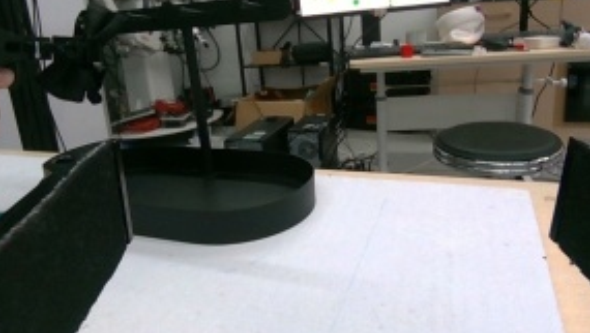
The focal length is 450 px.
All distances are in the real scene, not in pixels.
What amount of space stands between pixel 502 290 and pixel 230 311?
170mm

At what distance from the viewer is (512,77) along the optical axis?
2.210 m

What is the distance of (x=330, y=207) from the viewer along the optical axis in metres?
0.421

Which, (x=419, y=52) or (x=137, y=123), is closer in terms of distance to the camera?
(x=419, y=52)

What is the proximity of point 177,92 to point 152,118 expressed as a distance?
1.801 feet

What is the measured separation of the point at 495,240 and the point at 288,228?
0.533 ft

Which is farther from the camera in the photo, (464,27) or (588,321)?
(464,27)

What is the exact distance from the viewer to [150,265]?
0.348 metres

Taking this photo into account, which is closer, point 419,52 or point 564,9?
point 419,52

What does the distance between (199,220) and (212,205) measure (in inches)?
3.20

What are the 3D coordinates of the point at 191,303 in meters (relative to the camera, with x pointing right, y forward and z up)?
(-0.068, 0.299, -0.089)

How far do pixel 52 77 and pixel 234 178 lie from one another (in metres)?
0.212

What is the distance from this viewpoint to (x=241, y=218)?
36.4 cm

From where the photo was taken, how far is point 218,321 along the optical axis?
0.279m

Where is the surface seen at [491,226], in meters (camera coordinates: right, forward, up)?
(0.157, 0.365, -0.048)

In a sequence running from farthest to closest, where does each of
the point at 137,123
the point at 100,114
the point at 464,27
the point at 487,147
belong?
the point at 137,123, the point at 100,114, the point at 464,27, the point at 487,147

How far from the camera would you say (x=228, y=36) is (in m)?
3.358

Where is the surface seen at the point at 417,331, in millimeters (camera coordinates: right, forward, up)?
(68, 258, -92)

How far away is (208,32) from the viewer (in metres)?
3.393

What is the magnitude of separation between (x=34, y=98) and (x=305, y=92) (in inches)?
73.78

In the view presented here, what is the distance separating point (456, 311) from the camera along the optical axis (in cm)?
27.2

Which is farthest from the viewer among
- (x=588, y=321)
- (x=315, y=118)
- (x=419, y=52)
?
(x=315, y=118)

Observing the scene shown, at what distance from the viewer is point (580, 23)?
2.107 meters
